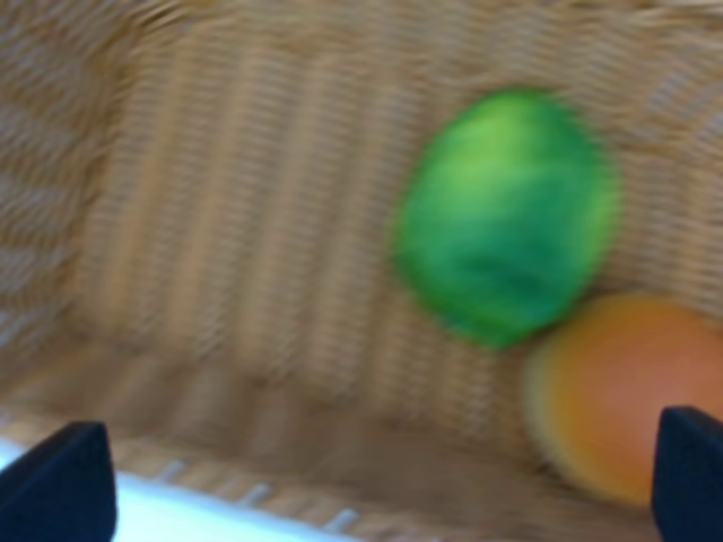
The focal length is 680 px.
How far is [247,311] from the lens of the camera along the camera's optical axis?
24.8cm

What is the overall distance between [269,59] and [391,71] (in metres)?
0.047

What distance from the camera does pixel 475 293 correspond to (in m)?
0.199

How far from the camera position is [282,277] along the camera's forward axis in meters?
0.250

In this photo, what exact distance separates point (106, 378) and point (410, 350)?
104mm

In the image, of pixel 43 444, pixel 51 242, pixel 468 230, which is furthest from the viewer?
pixel 51 242

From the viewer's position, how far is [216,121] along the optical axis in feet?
0.848

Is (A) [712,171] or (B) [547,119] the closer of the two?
(B) [547,119]

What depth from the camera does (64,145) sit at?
0.238 metres

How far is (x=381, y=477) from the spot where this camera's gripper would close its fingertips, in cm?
9.0

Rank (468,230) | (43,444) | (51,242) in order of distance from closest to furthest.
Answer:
(43,444) < (468,230) < (51,242)

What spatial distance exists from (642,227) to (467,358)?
84mm

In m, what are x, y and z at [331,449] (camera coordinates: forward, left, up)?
(0.212, 0.009, -0.054)

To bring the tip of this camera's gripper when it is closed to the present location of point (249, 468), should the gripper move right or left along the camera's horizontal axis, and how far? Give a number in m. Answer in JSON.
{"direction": "left", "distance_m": 0.036}

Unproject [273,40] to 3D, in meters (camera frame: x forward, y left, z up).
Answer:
(0.264, 0.033, 0.091)

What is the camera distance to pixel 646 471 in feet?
0.690

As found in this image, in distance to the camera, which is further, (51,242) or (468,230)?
(51,242)

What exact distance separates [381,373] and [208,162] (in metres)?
0.102

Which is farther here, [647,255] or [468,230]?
[647,255]

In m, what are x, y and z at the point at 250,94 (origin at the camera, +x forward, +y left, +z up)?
(0.261, 0.042, 0.069)

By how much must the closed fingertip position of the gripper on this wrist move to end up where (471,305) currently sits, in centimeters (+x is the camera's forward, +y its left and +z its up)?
(8.3, -2.9, 2.2)

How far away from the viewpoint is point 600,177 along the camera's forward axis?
0.658 feet

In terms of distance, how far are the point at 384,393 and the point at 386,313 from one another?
2.9 cm

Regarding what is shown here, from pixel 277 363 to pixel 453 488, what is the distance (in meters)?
0.076

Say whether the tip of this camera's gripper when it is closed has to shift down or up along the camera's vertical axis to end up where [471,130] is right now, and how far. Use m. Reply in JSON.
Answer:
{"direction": "up", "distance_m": 0.072}

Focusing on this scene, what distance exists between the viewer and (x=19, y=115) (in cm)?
21.8

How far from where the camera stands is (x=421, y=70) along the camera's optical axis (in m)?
0.259
